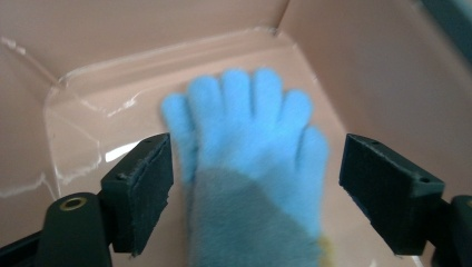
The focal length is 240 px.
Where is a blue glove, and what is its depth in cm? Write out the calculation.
Position in the image: (251, 150)
Edges: (181, 171), (325, 166)
Apparent span = √((325 − 181)² + (171 − 166)²) = 144 px
Physical span ≈ 8.1 cm
Depth = focal length × physical span ÷ apparent span = 240 × 8.1 ÷ 144 = 13.5 cm
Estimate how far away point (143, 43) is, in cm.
15.2
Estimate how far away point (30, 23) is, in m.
0.11
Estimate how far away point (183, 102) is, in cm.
14.6
